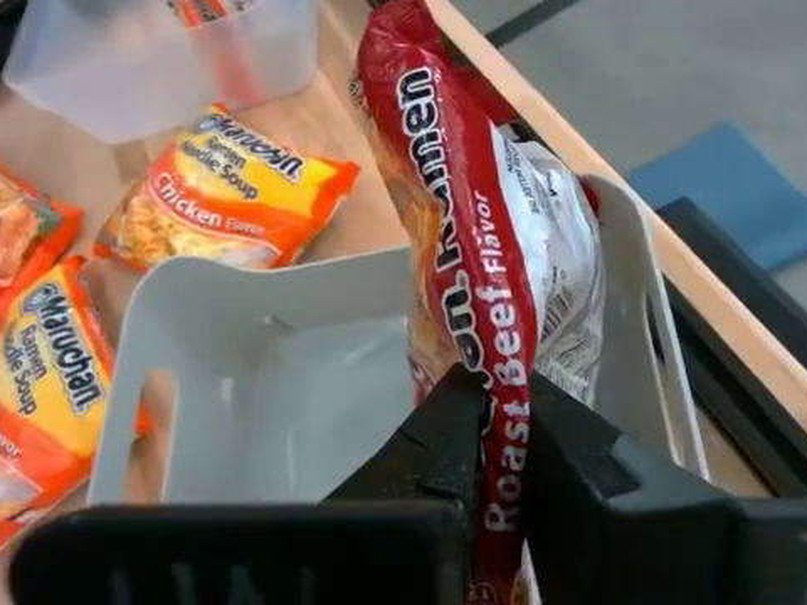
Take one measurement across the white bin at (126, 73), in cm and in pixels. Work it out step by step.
Physical size: about 18.7 cm
Edges: (4, 72), (313, 72)
Apparent size = 313 - 4 = 309 px
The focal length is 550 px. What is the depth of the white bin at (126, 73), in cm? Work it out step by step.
Depth = focal length * physical size / apparent size = 550 * 18.7 / 309 = 33.3 cm
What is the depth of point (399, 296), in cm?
26.5
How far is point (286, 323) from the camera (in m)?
0.271
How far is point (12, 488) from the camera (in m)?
0.253
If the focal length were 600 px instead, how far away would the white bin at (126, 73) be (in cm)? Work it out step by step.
Depth = focal length * physical size / apparent size = 600 * 18.7 / 309 = 36.3 cm
